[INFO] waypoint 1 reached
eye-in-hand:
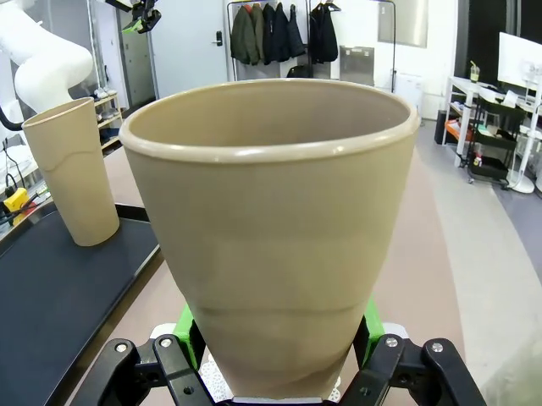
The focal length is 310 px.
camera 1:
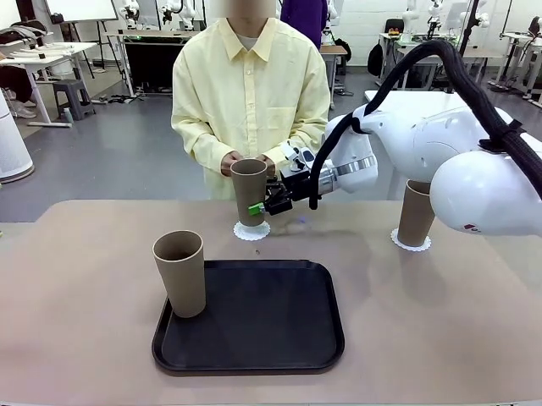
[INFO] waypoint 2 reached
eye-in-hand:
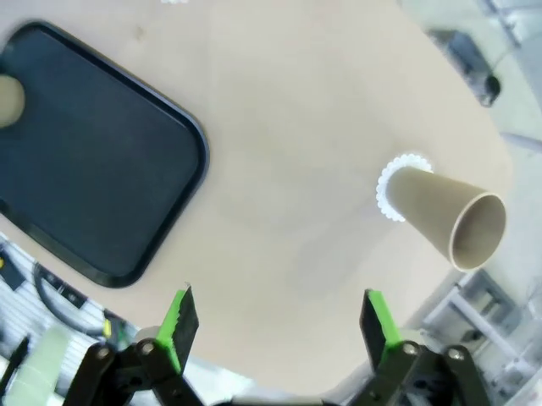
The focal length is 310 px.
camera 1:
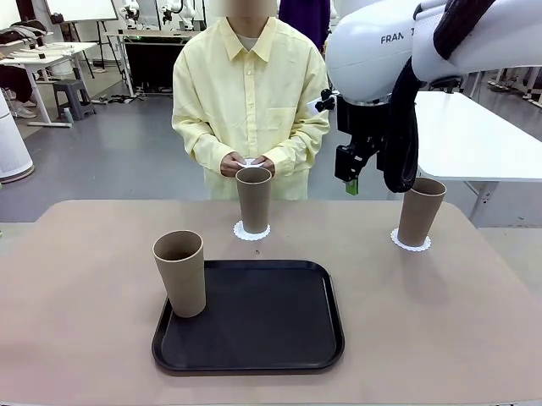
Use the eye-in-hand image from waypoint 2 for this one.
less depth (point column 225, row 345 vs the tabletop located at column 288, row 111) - the tabletop located at column 288, row 111
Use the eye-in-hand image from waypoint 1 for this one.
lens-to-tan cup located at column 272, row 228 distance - 6.3cm
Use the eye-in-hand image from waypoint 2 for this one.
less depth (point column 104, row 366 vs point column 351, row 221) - point column 104, row 366
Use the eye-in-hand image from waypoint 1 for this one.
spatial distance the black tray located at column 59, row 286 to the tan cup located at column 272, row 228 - 30.5cm
